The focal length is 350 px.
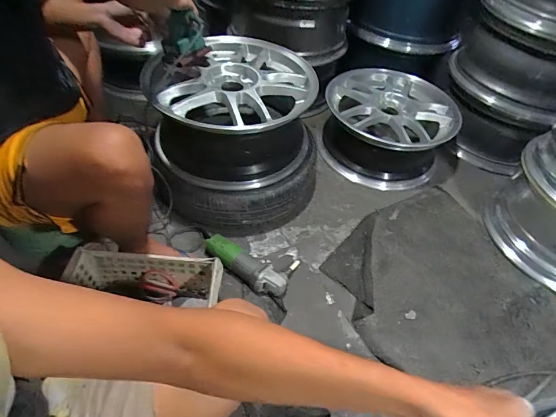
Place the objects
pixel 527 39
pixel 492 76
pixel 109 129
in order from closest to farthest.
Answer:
pixel 109 129 → pixel 527 39 → pixel 492 76

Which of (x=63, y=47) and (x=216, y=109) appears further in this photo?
(x=216, y=109)

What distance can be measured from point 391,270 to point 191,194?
582mm

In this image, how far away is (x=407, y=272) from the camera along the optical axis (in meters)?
0.966

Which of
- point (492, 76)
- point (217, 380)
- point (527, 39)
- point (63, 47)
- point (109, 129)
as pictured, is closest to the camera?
point (217, 380)

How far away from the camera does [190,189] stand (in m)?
0.933

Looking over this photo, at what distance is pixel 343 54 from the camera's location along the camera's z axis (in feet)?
4.589

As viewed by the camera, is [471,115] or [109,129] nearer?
[109,129]

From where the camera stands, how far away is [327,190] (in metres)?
1.167

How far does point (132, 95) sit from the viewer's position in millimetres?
1431

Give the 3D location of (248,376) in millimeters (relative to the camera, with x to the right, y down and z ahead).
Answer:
(-26, 150, 314)

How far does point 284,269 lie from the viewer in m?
0.940

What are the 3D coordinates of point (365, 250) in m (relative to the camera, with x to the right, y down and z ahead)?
(0.248, 0.119, 0.990)

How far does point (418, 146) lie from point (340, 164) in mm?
265

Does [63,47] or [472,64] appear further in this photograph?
[472,64]

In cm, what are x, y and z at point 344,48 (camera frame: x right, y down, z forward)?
(25.9, -62.2, 136.4)

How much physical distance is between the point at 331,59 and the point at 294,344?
1.257 metres

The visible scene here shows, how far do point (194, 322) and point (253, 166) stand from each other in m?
0.635

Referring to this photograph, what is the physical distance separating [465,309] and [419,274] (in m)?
0.137

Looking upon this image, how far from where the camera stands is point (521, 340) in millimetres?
858

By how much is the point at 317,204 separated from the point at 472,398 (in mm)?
820

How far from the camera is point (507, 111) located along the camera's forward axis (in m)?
1.270

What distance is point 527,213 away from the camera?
1056 millimetres
